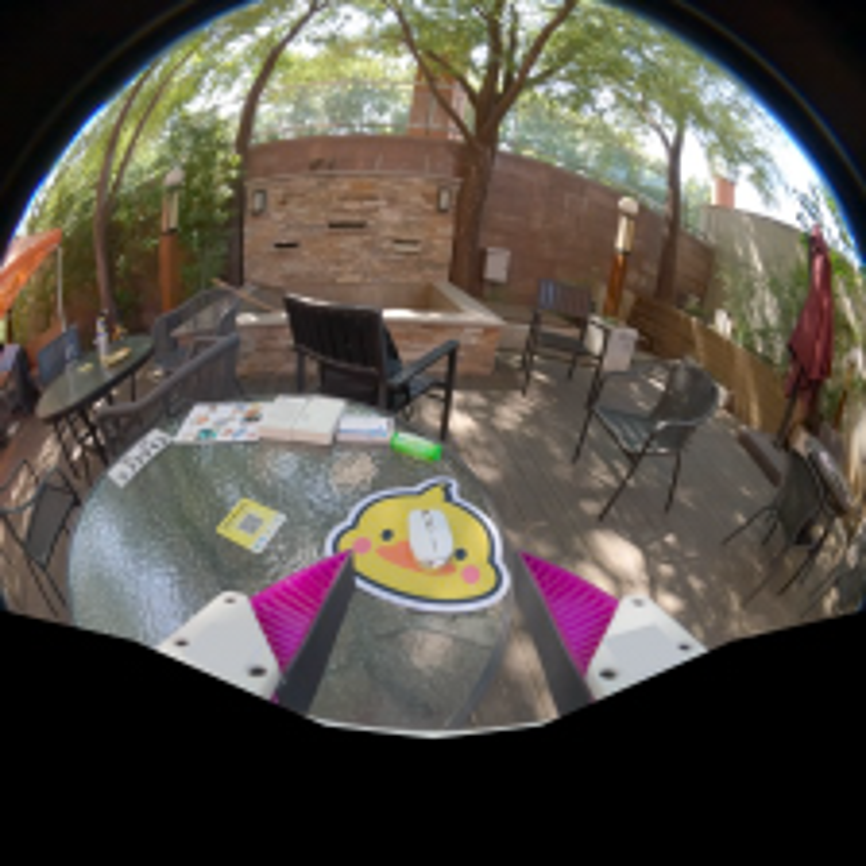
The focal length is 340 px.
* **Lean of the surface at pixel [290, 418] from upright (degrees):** 88
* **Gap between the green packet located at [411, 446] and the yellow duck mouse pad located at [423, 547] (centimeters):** 5.9
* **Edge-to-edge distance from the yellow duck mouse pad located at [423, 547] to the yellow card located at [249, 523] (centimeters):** 7.7
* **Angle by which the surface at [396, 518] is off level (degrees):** 3
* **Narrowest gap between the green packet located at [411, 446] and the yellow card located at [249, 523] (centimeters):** 23.5
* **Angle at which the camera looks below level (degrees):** 34
